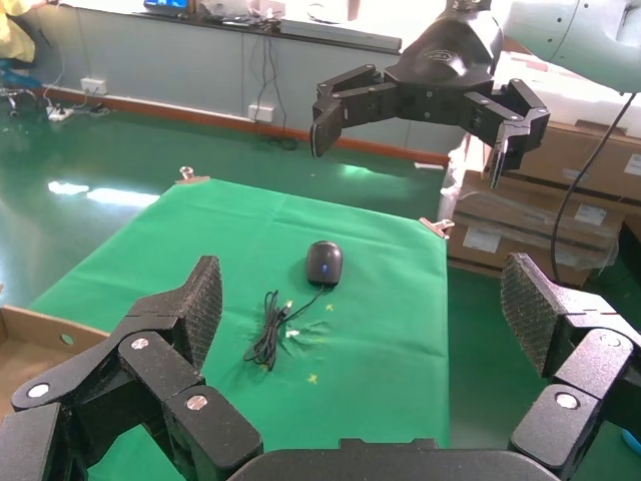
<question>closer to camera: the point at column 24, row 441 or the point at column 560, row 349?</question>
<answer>point at column 24, row 441</answer>
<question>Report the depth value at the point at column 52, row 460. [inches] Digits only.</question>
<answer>3.1</answer>
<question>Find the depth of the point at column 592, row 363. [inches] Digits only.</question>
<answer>3.7</answer>
